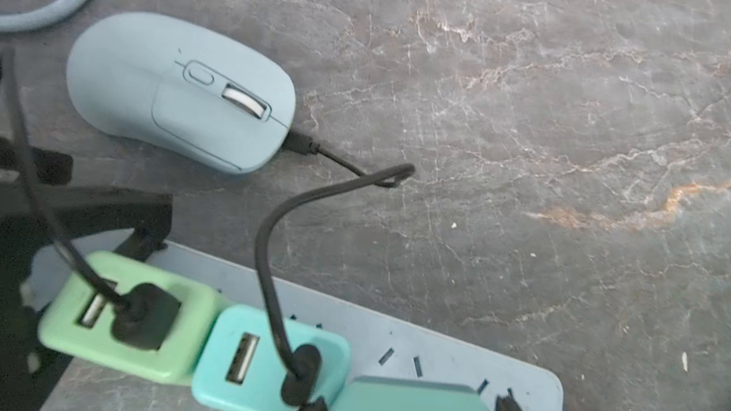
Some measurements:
Which vertical edge of the frame is not the closest one to the light green charger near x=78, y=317, left or right?
Answer:
right
For an observer way out past the wireless mouse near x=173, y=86 and the light green charger, facing the camera, which would be the background object, the light green charger or the wireless mouse?
Answer:
the light green charger
Which way should the camera pan to push the wireless mouse out of the frame as quickly as possible: right or left?
Answer:
right
